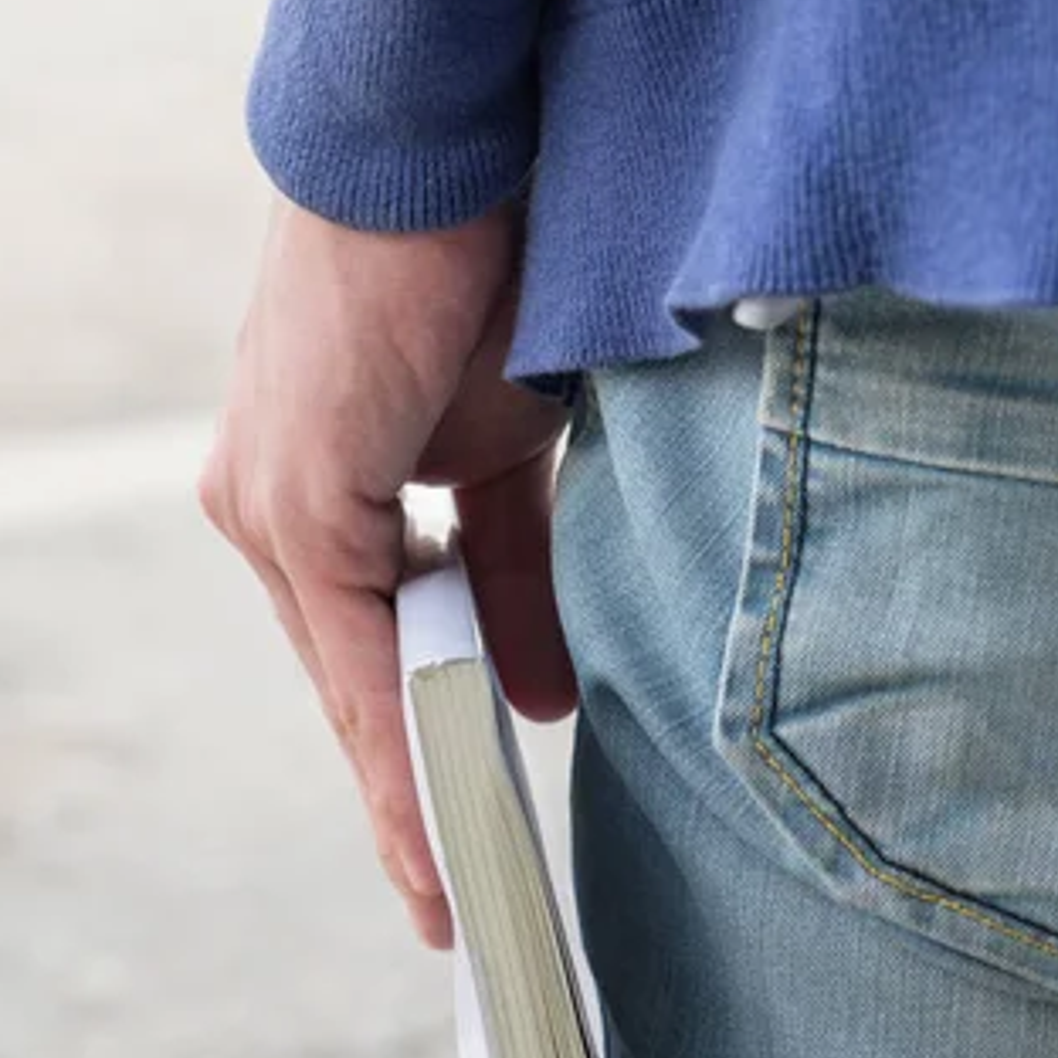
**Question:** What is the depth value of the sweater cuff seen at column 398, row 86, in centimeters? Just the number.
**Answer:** 109.2

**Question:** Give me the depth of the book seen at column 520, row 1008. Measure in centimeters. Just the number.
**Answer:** 114.5

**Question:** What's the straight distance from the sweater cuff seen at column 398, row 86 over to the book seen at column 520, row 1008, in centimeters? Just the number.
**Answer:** 23.7

